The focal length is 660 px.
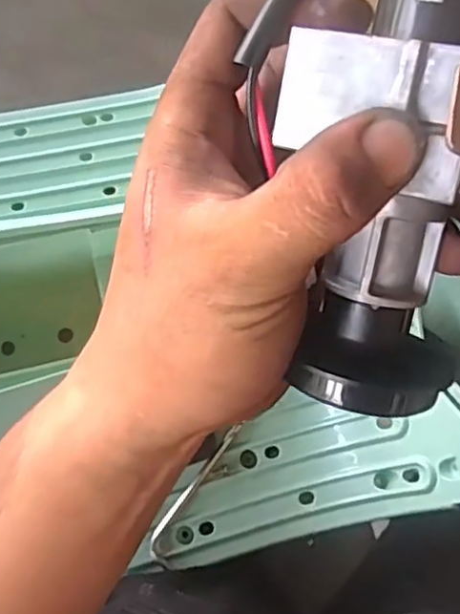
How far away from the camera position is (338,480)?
496mm

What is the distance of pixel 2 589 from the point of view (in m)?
0.223

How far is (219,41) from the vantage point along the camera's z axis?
18.8cm

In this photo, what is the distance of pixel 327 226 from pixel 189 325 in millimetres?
45

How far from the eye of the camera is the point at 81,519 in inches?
8.36

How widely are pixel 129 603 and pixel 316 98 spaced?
0.369 metres

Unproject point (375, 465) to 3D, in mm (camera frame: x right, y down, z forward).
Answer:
(101, 109, 483)

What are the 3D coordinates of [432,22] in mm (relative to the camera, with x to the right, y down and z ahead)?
(52, -73, 167)

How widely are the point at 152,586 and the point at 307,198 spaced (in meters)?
0.393

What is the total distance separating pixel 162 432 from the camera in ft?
0.632

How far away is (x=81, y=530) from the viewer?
21.5cm

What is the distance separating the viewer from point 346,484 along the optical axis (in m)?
0.494

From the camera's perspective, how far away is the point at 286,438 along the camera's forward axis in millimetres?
511

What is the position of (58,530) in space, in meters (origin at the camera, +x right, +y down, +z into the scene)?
(-0.054, 0.069, 0.212)

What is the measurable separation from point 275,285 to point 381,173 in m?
0.036

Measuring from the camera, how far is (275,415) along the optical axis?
1.687ft
